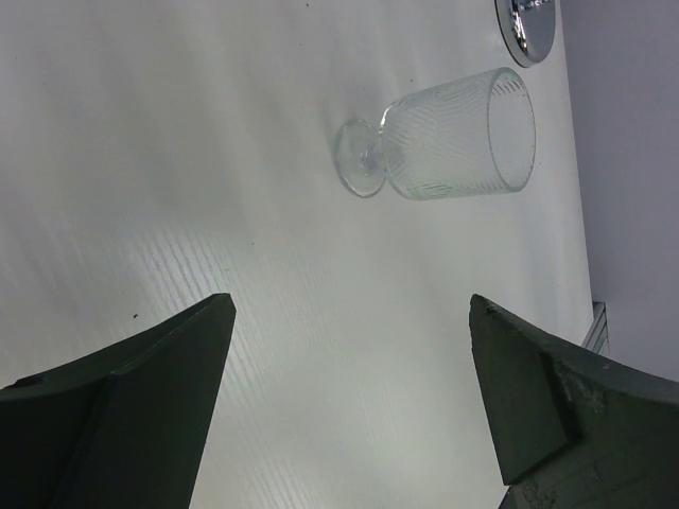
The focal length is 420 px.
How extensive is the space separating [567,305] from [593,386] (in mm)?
662

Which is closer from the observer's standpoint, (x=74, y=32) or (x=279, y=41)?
(x=74, y=32)

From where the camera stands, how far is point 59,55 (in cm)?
16.9

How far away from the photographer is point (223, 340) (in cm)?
14.0

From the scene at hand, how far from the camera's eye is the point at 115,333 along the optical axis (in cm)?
18.5

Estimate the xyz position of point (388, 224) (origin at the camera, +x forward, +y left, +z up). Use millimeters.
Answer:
(327, -35, 24)

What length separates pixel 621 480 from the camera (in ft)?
0.216

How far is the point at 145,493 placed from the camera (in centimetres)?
9.0

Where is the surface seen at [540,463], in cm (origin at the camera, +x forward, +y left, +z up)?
(9.2, -4.4, -4.7)

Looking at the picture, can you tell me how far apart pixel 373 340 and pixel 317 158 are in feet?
0.463

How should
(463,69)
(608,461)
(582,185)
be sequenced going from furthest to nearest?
1. (582,185)
2. (463,69)
3. (608,461)

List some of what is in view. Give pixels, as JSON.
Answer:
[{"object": "glass", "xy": [446, 139]}]

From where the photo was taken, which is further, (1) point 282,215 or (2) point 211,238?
(1) point 282,215

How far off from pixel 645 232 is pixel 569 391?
81.9cm

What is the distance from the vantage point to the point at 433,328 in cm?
37.5

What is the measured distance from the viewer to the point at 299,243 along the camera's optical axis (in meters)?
0.262

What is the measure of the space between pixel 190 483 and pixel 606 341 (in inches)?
37.31

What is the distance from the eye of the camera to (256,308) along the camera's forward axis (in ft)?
0.785
